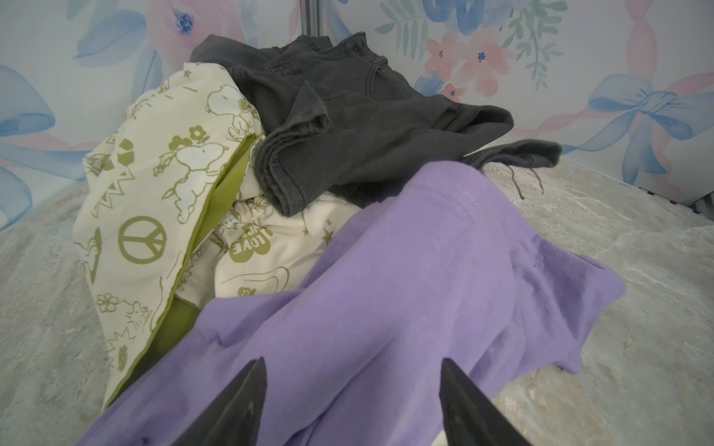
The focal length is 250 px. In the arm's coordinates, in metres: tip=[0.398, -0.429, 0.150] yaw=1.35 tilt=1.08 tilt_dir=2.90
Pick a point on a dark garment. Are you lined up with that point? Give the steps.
Dark garment: at (367, 127)
Spot straight below the gripper: (346, 384)
Gap right in the image ~ 0.022 m
Gap up in the image ~ 0.222 m
Image right, in the arm's axes = (cos(yaw), sin(yaw)) = (cos(1.35), sin(1.35)) = (0.219, 0.976)
Image up, in the arm's axes = (-sin(yaw), cos(yaw)) = (-0.976, 0.219)
Move = gap right * image right + gap up * image up = 0.022 * (0.219, 0.976) + 0.222 * (-0.976, 0.219) = (-0.212, 0.070) m
New position = tip + move = (0.398, -0.429) + (-0.212, 0.070) = (0.186, -0.359) m
Distance to move = sqrt((-0.212)**2 + 0.070**2) = 0.223 m
Lined up (within 0.02 m)? 0.223 >= 0.02, so no
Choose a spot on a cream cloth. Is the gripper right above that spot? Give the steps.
Cream cloth: at (154, 201)
Spot straight below the gripper: (346, 384)
Gap right in the image ~ -0.130 m
Gap up in the image ~ 0.101 m
Image right, in the arm's axes = (cos(yaw), sin(yaw)) = (cos(1.35), sin(1.35)) = (0.219, 0.976)
Image up, in the arm's axes = (-sin(yaw), cos(yaw)) = (-0.976, 0.219)
Move = gap right * image right + gap up * image up = -0.130 * (0.219, 0.976) + 0.101 * (-0.976, 0.219) = (-0.127, -0.105) m
New position = tip + move = (0.398, -0.429) + (-0.127, -0.105) = (0.271, -0.534) m
Distance to move = sqrt((-0.127)**2 + (-0.105)**2) = 0.165 m
Lined up (within 0.02 m)? 0.165 >= 0.02, so no
